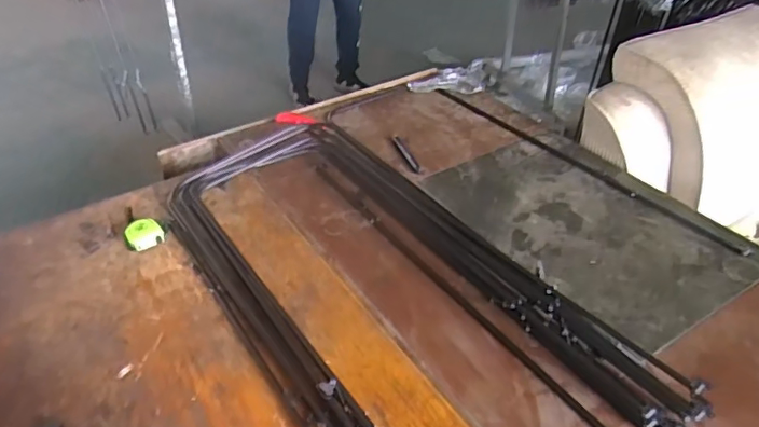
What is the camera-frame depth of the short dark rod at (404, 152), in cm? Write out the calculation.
Edges: (393, 135), (419, 173)
True size across the view ≈ 10.1 cm
Size in the image = sqrt((419 - 393)^2 + (173 - 135)^2) = 46 px
Focal length ≈ 600 px
Depth = focal length * true size / size in the image = 600 * 10.1 / 46 = 131.7 cm
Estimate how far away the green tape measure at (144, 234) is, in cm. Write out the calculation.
Edges: (123, 234), (165, 234)
True size across the view ≈ 7.7 cm
Size in the image = 165 - 123 = 42 px
Depth = focal length * true size / size in the image = 600 * 7.7 / 42 = 110.0 cm
